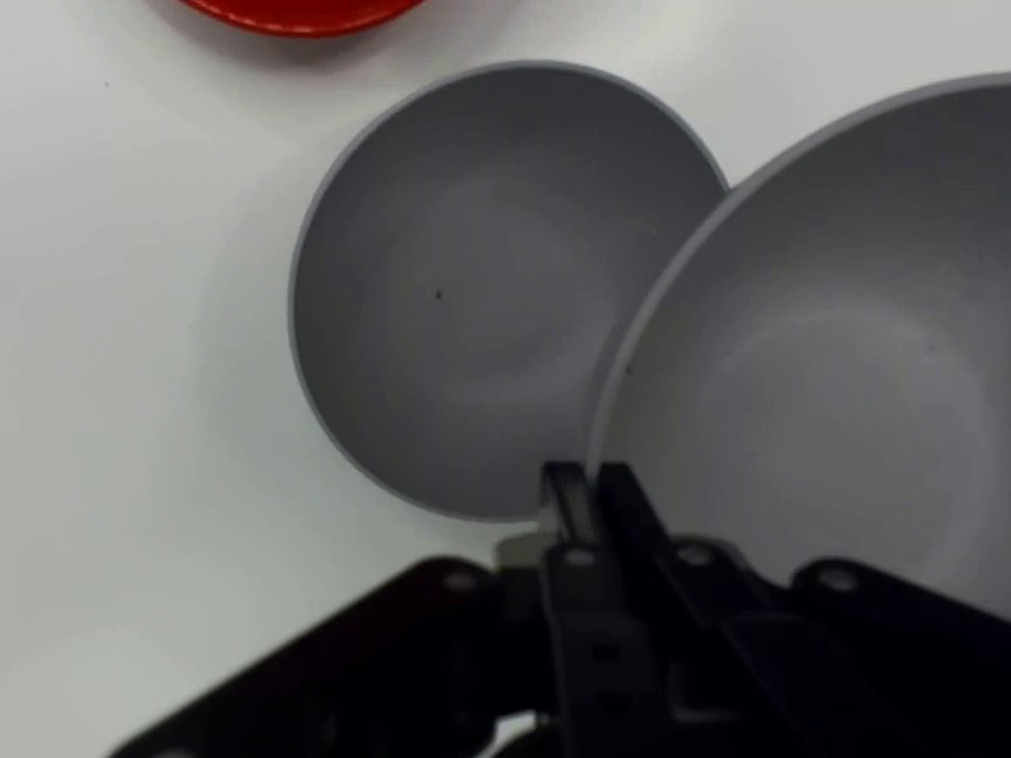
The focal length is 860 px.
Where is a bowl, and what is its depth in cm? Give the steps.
Position in the image: (513, 201)
Edge pixels: (369, 475), (588, 68)
Size in pixels = sqrt((588 - 369)^2 + (475 - 68)^2) = 462 px
Real size: about 17.0 cm
Depth = focal length * real size / size in pixels = 860 * 17.0 / 462 = 31.6 cm
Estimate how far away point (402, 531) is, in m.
0.425
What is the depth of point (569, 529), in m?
0.141
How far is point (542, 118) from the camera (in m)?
0.321
